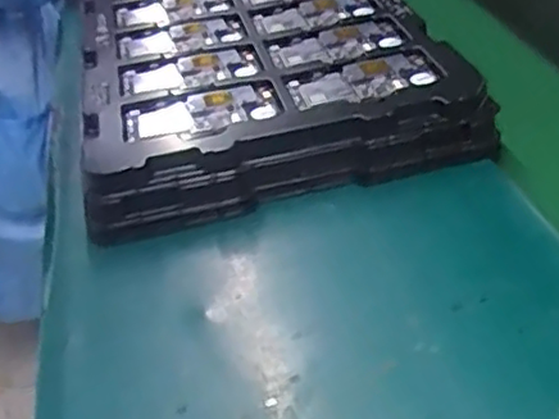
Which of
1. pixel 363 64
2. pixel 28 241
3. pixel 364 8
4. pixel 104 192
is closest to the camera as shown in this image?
pixel 104 192

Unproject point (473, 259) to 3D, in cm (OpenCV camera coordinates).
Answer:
(13.1, 3.4, 48.7)

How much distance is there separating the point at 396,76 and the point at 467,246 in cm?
19.4

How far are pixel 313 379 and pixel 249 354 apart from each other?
44 millimetres

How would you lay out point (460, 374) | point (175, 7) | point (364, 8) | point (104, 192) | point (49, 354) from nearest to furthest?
point (460, 374)
point (49, 354)
point (104, 192)
point (364, 8)
point (175, 7)

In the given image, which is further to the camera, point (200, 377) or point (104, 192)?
point (104, 192)

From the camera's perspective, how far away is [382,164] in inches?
22.56

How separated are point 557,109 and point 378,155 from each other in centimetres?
88.0

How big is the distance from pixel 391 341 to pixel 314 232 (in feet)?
0.402

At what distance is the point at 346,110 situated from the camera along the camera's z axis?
1.927 feet

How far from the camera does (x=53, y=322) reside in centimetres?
50.9

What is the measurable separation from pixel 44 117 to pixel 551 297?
0.772 m

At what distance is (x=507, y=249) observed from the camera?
486mm

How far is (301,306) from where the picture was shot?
483 millimetres

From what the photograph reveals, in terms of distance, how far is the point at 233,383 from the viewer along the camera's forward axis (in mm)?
439

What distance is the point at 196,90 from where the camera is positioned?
64.0 cm

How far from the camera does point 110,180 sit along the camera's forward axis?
53.8cm

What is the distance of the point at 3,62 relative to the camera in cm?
105.3

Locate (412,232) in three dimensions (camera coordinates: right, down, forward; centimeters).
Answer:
(9.4, 1.6, 51.1)

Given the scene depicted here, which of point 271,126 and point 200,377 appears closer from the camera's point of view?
point 200,377

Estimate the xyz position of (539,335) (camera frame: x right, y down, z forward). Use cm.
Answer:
(15.5, 7.5, 43.1)

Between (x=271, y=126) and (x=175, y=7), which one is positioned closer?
(x=271, y=126)

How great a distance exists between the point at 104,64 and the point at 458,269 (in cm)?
39.2
